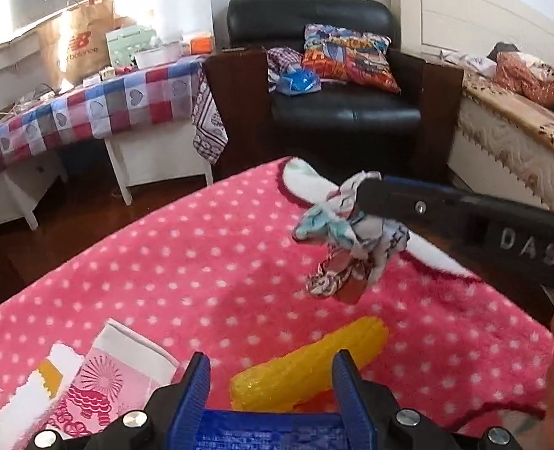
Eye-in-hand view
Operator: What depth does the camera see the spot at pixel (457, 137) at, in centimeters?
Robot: approx. 109.2 cm
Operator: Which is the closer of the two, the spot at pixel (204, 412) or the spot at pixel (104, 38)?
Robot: the spot at pixel (204, 412)
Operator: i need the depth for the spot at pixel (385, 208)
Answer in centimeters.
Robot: approx. 14.5 cm
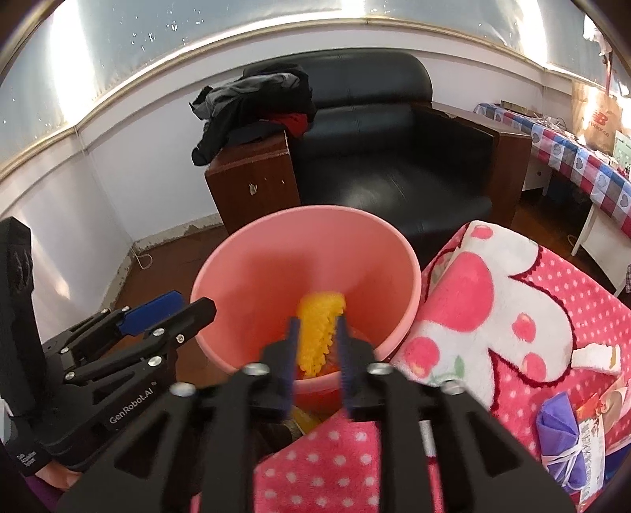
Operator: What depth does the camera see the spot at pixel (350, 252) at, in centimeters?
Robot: approx. 30.8 cm
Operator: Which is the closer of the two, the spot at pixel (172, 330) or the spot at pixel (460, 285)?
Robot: the spot at pixel (172, 330)
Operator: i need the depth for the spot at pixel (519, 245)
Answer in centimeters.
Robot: approx. 21.7 cm
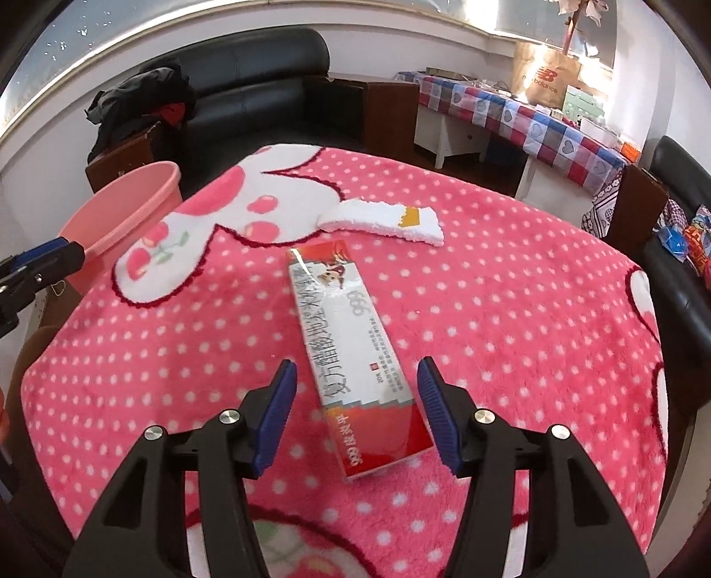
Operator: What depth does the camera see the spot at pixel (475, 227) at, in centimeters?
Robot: approx. 22.7 cm
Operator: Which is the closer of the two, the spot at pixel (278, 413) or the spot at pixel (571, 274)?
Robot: the spot at pixel (278, 413)
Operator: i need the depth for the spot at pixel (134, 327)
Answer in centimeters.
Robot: approx. 15.5 cm
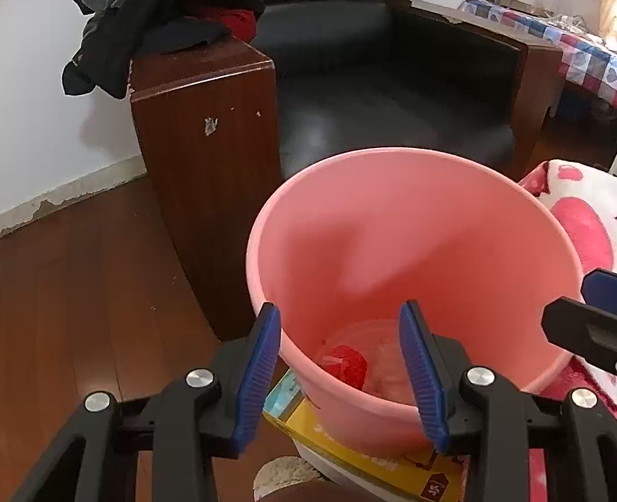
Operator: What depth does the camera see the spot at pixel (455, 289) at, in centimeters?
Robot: approx. 33.5 cm
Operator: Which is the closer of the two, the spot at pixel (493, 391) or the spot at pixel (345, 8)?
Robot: the spot at pixel (493, 391)
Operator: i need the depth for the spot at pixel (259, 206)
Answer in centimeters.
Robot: approx. 52.3 cm
